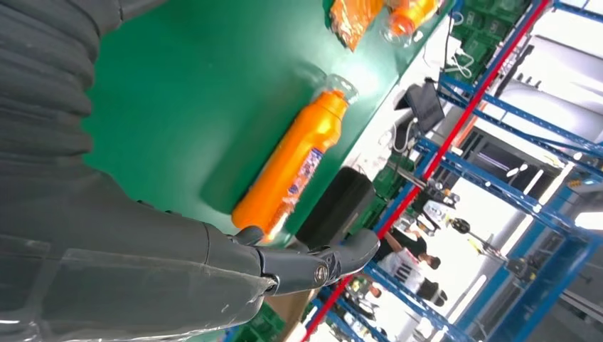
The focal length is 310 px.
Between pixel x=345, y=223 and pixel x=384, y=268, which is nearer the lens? pixel x=345, y=223
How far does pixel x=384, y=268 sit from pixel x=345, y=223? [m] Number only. 1.95
